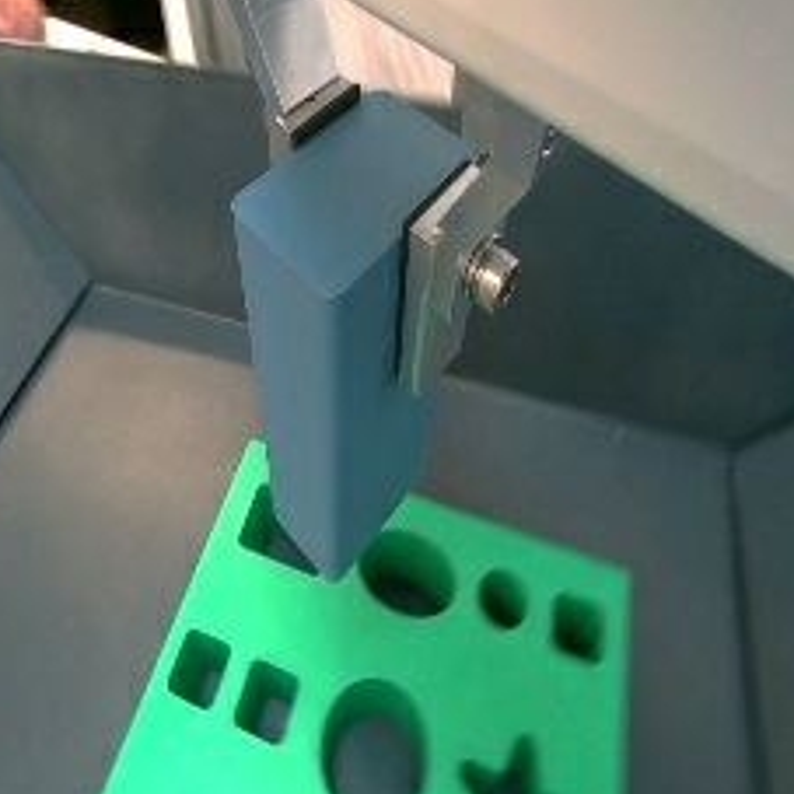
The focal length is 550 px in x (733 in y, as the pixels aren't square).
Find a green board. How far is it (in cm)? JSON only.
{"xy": [386, 715], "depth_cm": 30.6}
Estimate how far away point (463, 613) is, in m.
0.290
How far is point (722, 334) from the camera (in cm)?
34.3
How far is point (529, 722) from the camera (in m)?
0.263
